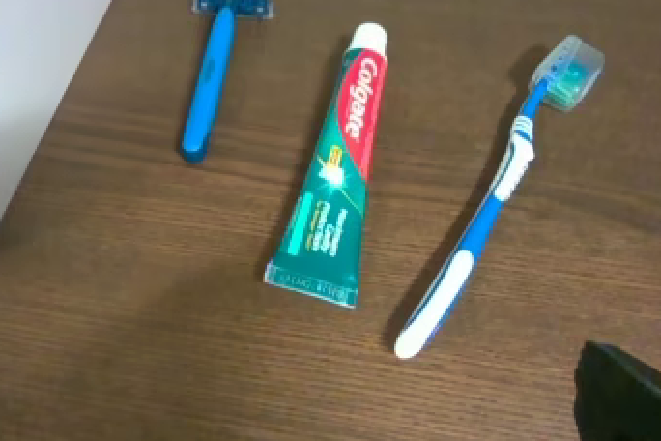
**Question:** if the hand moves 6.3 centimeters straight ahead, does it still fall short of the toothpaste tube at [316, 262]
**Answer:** Yes

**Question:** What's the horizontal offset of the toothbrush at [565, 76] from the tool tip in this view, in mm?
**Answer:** Right by 150 millimeters

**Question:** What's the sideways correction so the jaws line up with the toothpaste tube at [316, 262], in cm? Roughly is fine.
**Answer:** Right by 3 centimeters

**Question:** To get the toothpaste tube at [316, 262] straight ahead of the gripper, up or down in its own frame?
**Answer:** Down

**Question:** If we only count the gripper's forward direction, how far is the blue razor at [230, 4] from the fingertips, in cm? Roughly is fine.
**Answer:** Around 27 centimeters

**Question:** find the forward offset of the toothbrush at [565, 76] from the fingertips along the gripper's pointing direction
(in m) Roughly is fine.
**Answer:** Around 0.21 meters

